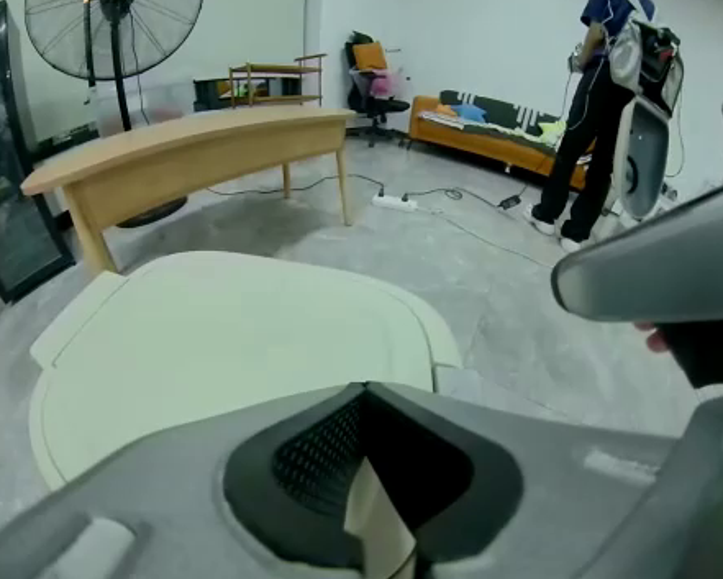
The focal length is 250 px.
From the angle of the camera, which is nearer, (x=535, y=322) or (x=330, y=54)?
(x=535, y=322)

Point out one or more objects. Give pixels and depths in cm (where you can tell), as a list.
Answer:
- curved wooden table (200, 141): 40.5 cm
- person (610, 92)

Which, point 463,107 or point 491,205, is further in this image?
point 463,107

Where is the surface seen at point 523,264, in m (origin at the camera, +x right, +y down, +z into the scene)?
(0.676, -0.092, 0.917)

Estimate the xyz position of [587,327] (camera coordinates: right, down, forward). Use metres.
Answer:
(0.780, 0.150, 0.681)

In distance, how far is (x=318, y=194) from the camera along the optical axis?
125.8cm

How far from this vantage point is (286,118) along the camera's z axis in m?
0.52

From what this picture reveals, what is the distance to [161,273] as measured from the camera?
15.6 cm

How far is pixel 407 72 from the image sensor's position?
6.949 feet

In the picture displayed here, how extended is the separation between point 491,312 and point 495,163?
2.13 metres

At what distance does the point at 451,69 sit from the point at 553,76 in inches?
40.54

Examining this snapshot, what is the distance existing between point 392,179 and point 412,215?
51.6cm

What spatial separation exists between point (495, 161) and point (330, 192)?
1856 mm

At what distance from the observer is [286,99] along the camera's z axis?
1.42m

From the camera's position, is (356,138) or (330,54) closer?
(330,54)

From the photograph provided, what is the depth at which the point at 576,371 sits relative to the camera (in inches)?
22.05

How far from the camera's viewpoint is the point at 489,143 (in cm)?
170.9

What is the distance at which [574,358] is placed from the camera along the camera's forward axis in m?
0.59
